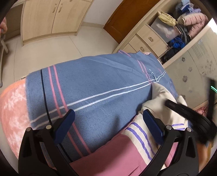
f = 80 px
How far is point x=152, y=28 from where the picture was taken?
30.6 in
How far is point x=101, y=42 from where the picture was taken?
51.2 in
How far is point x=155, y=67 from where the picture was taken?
19.9 in
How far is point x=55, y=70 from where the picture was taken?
6.2 in
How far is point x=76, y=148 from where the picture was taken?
3.6 in
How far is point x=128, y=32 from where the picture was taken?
54.0 in
